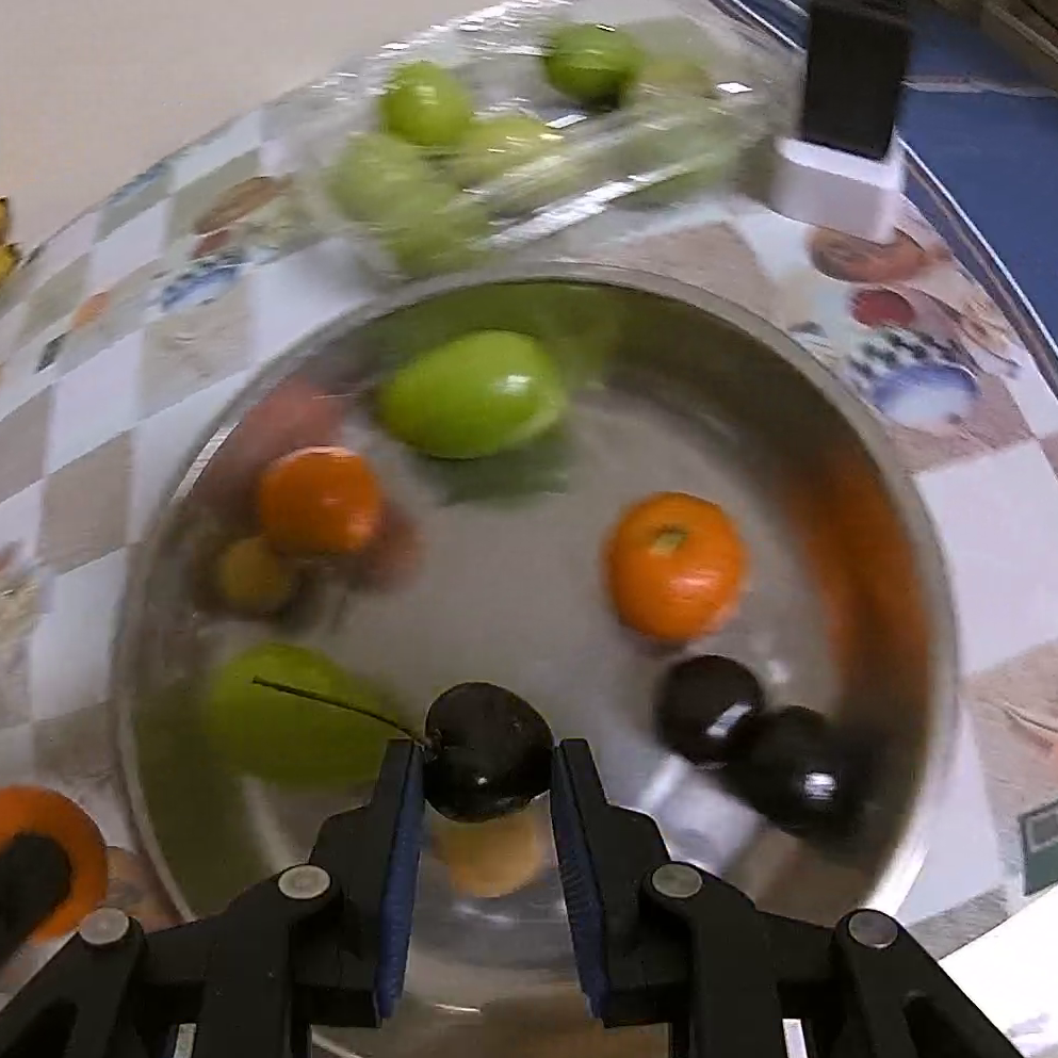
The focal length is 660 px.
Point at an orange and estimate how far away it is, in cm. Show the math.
Position in the image: (674, 549)
Edge pixels: (656, 639), (692, 496)
Span in the image = sqrt((692 - 656)**2 + (639 - 496)**2) = 147 px
Physical span ~ 3.6 cm
Distance from the camera = focal length * physical span / span in the image = 660 * 3.6 / 147 = 16.2 cm
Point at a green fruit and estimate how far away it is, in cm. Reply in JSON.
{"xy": [485, 390], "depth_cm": 18.0}
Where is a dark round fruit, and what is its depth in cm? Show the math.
Position in the image: (704, 698)
Edge pixels: (671, 749), (735, 661)
Span in the image = sqrt((735 - 671)**2 + (749 - 661)**2) = 109 px
Physical span ~ 2.6 cm
Distance from the camera = focal length * physical span / span in the image = 660 * 2.6 / 109 = 15.7 cm
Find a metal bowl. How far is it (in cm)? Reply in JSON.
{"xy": [693, 395], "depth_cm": 18.3}
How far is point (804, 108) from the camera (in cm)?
16.5
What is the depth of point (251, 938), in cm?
6.8
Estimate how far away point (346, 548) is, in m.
0.193
